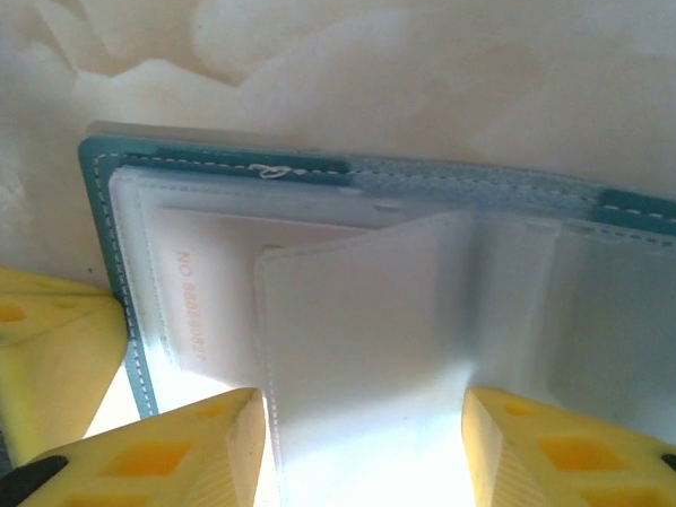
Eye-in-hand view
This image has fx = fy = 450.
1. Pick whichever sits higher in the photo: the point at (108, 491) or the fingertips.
In the photo, the fingertips appear higher than the point at (108, 491).
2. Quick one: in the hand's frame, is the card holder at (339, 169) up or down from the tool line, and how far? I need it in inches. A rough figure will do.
Move the gripper 2 inches up.
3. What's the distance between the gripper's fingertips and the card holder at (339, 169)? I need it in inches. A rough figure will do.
Looks like 2 inches.
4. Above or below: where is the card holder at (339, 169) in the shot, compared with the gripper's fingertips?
In the shot, the card holder at (339, 169) is above the gripper's fingertips.
